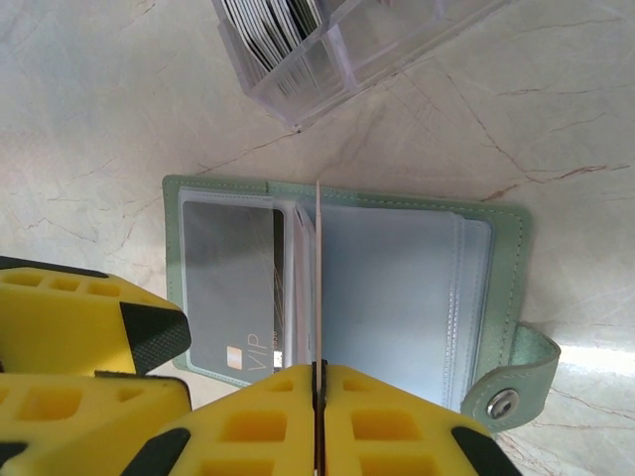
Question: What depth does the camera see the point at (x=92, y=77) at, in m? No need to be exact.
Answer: Close to 0.21 m.

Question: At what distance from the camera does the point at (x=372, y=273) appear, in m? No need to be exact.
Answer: Close to 0.15 m.

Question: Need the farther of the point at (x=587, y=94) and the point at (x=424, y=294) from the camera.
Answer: That would be the point at (x=424, y=294).

